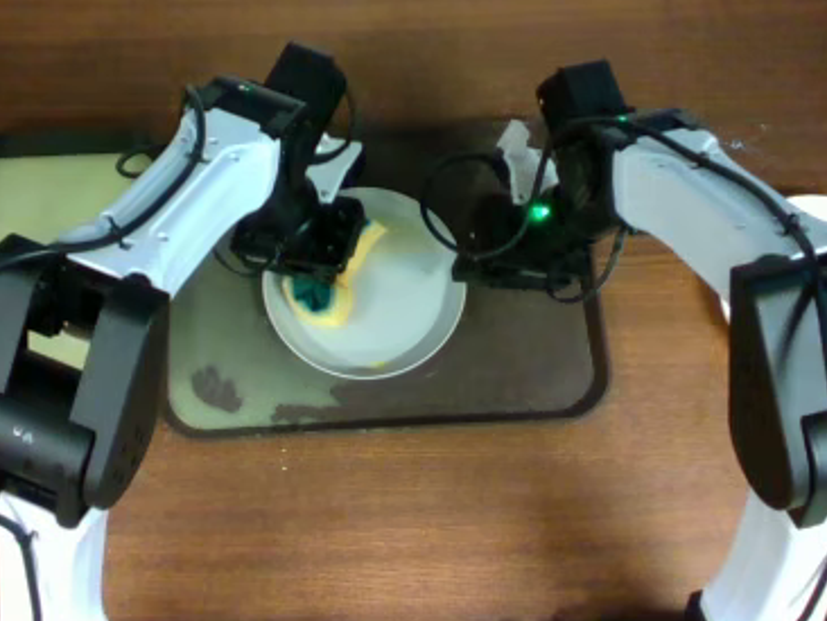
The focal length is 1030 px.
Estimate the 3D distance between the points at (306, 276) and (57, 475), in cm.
35.0
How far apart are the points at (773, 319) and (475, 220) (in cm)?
39.3
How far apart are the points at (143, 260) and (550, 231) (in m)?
0.386
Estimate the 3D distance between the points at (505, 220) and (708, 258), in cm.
26.3
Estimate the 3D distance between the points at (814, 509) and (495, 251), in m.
0.352
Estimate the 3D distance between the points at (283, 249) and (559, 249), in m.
0.218
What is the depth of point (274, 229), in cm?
78.6
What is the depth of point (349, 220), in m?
0.825
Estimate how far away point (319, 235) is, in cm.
81.5
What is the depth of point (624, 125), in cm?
70.5
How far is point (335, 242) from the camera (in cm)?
81.8
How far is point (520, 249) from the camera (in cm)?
83.6
